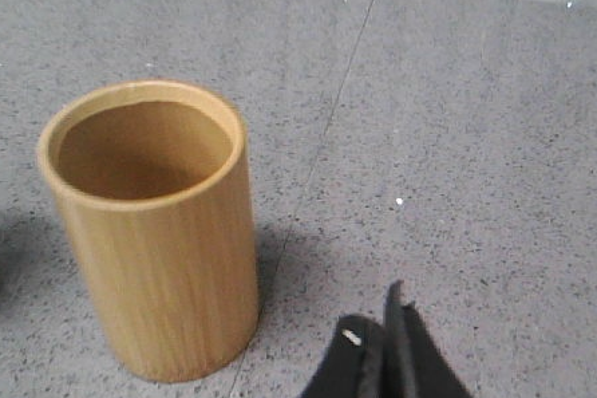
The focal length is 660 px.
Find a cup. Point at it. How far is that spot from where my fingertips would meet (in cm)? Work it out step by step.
Where the fingertips would meet: pixel (384, 363), depth ≈ 11.7 cm
Cup: pixel (145, 157), depth ≈ 31.4 cm
Ahead = object depth - fingertip depth = 31.4 - 11.7 = 19.7 cm
Right of the fingertips ≈ -10.8 cm
Down from the fingertips ≈ -4.4 cm
Straight-line distance = √(ahead² + right² + down²) = √(19.7² + (-10.8)² + (-4.4)²) = 22.9 cm
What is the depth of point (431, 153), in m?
0.480
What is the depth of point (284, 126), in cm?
49.0
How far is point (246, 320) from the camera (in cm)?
34.1
